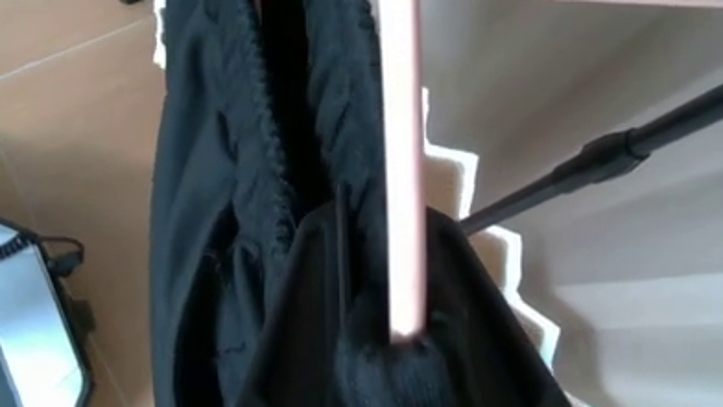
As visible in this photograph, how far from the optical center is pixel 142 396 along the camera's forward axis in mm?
1052

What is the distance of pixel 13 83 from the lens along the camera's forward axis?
1.10m

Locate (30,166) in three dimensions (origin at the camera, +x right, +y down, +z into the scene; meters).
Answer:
(-0.617, -0.068, 1.083)

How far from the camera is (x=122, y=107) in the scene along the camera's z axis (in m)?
1.14

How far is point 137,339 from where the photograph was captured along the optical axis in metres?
1.07

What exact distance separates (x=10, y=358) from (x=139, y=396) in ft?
0.88

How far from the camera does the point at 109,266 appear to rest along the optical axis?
1080 millimetres

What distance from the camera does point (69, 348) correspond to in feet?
2.82

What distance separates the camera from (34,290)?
2.832ft

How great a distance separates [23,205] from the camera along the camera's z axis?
106.7 cm

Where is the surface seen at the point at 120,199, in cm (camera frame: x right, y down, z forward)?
(-45.6, -0.6, 110.7)

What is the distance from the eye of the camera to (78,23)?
1.15 m

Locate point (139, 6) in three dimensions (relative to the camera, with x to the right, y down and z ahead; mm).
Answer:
(-442, -388, 1188)
